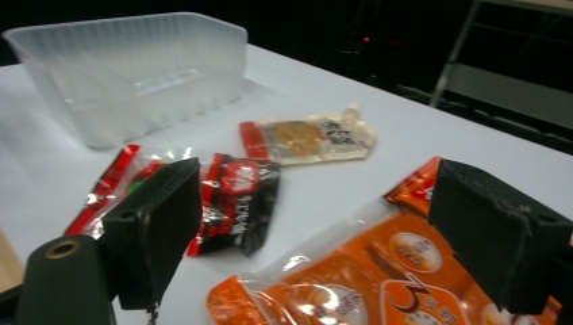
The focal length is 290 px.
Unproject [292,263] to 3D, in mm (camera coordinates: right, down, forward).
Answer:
(6, 75, 220)

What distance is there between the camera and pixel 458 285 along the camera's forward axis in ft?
0.62

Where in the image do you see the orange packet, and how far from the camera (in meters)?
(352,285), 0.187 meters

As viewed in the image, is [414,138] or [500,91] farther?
[500,91]

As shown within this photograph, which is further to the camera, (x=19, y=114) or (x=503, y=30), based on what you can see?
(x=503, y=30)

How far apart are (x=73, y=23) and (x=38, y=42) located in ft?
0.15

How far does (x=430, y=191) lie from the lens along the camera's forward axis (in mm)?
282

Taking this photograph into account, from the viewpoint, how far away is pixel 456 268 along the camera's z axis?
20.0 centimetres

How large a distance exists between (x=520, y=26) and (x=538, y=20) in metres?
0.06

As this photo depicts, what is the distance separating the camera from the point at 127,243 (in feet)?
0.21

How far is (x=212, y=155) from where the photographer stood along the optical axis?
31.8cm

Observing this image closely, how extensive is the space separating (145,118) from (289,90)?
231 mm

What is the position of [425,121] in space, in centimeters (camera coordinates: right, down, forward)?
(20.4, -6.1, 42.7)

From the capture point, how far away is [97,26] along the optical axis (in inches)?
14.48

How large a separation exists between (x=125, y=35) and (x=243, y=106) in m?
0.18

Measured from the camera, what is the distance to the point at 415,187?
28.4 centimetres

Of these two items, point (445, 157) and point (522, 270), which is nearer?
point (522, 270)

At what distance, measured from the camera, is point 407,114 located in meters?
0.44
